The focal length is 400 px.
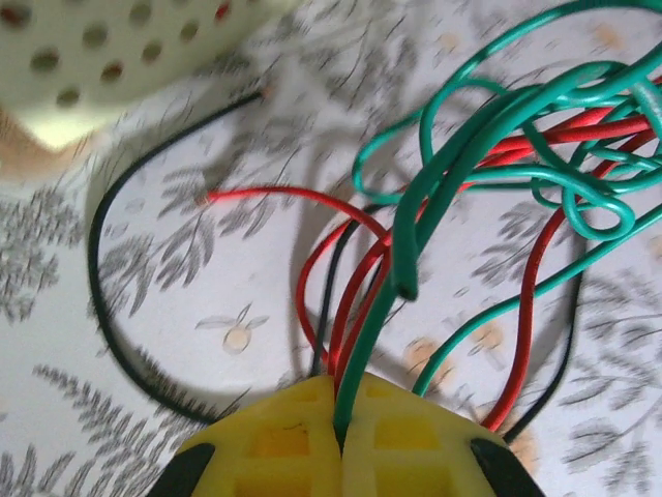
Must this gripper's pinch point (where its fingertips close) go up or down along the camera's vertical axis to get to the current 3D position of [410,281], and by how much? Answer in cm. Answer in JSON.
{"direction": "up", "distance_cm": 3.0}

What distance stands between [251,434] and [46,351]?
0.09 metres

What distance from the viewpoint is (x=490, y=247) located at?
6.32 inches

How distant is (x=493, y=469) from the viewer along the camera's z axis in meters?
0.06

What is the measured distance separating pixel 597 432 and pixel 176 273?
0.16 meters

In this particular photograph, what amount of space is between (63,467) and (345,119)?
0.492 feet

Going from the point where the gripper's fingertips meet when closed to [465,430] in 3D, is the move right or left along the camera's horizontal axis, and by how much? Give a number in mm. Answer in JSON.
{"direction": "right", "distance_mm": 20}

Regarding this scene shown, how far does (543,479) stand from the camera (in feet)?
0.46

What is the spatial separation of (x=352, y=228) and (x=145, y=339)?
79mm

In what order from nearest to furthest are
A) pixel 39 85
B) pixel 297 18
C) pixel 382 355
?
pixel 39 85 → pixel 382 355 → pixel 297 18

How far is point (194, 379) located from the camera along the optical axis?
12.7cm

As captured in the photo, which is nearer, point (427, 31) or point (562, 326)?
point (562, 326)

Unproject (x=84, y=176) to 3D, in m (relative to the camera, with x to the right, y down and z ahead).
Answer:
(-0.086, -0.025, 0.137)

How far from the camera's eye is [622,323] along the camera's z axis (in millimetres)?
162

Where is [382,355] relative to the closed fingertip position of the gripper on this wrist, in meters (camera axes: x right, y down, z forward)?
(0.015, 0.003, 0.046)

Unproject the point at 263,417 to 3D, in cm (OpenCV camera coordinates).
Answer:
(-1.3, 3.0, 7.2)

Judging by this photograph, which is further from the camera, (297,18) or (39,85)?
(297,18)

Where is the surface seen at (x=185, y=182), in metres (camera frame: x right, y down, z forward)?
(-0.053, -0.024, 0.144)

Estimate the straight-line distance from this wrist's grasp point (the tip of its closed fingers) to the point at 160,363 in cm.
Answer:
6.5

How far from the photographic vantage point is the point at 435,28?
0.617 ft

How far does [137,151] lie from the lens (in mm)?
143

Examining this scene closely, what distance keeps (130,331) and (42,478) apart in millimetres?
44

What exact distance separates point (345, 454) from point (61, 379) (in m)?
0.10

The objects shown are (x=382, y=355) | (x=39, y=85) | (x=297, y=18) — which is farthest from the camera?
(x=297, y=18)

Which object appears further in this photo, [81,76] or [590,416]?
[590,416]

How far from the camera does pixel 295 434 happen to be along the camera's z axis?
68mm

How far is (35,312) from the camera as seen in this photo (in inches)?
4.84
